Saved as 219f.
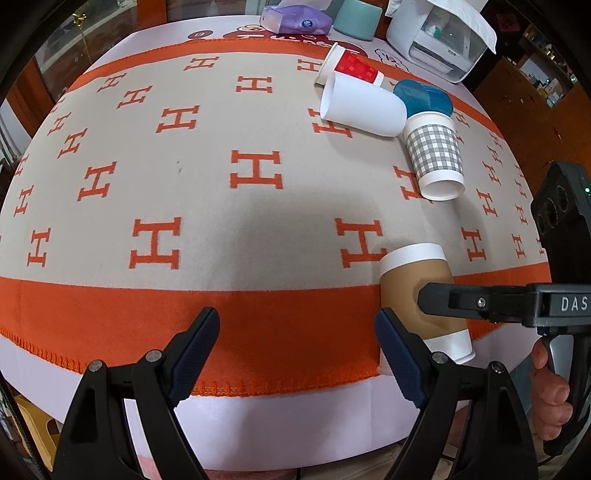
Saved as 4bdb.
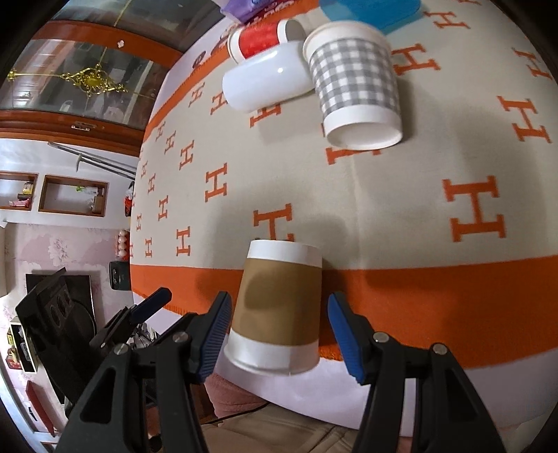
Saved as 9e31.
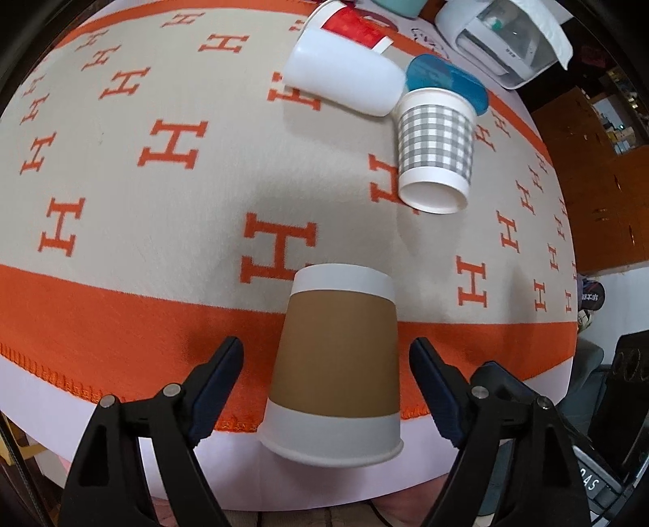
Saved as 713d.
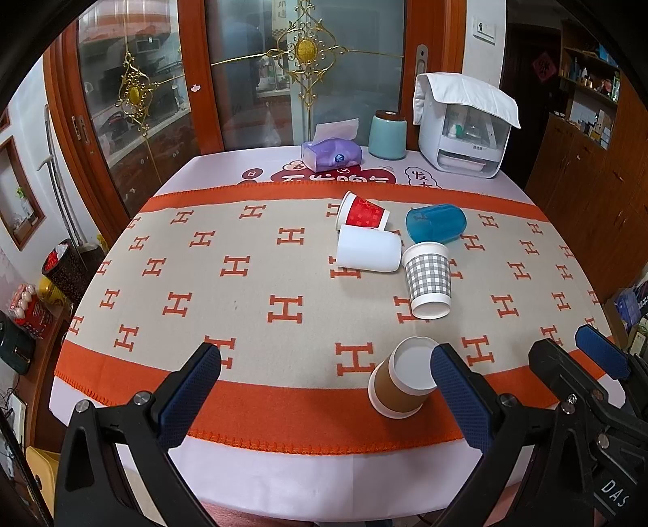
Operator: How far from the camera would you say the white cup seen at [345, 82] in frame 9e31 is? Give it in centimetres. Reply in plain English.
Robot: The distance between the camera and the white cup seen at [345, 82] in frame 9e31 comes out to 14.9 cm.
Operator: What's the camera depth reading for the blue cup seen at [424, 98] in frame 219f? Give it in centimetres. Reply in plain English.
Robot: The blue cup seen at [424, 98] in frame 219f sits 22.5 cm from the camera.
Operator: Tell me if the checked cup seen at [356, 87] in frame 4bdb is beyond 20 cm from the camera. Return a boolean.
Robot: false
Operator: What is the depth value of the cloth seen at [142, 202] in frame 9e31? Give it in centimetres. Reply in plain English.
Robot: The cloth seen at [142, 202] in frame 9e31 has a depth from the camera of 12.7 cm.
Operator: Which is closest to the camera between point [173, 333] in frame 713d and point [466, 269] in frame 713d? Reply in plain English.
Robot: When point [173, 333] in frame 713d and point [466, 269] in frame 713d are compared by distance to the camera, the closer is point [173, 333] in frame 713d.
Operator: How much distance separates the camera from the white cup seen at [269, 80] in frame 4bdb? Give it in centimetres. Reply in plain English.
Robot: The white cup seen at [269, 80] in frame 4bdb is at a depth of 15.9 cm.
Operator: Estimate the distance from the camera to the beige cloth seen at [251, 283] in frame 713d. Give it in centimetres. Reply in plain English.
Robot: The camera sees the beige cloth seen at [251, 283] in frame 713d at a depth of 36.5 cm.
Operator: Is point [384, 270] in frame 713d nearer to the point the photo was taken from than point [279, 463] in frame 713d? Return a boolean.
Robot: false
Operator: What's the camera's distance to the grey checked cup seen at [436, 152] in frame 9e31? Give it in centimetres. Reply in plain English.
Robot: By my estimate, the grey checked cup seen at [436, 152] in frame 9e31 is 14.1 cm from the camera.
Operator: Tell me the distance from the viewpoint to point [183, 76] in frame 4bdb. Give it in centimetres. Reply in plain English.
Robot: From the lens, point [183, 76] in frame 4bdb is about 41.4 cm away.
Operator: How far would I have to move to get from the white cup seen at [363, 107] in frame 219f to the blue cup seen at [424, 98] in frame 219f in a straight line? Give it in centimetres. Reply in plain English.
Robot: The straight-line distance between the white cup seen at [363, 107] in frame 219f and the blue cup seen at [424, 98] in frame 219f is 13.0 cm.
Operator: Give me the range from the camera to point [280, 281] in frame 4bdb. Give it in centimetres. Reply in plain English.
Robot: The image puts point [280, 281] in frame 4bdb at a depth of 12.7 cm.
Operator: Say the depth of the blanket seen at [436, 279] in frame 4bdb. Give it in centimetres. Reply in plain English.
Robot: Measured from the camera, the blanket seen at [436, 279] in frame 4bdb is 11.4 cm away.
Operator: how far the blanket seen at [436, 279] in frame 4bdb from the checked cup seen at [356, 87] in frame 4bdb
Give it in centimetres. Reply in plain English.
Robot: The straight-line distance between the blanket seen at [436, 279] in frame 4bdb and the checked cup seen at [356, 87] in frame 4bdb is 13.3 cm.
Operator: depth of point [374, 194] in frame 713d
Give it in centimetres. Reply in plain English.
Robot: In camera coordinates, point [374, 194] in frame 713d has a depth of 52.6 cm.
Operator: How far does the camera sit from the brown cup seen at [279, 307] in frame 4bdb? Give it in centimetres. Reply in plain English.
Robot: The brown cup seen at [279, 307] in frame 4bdb appears at a camera distance of 12.3 cm.
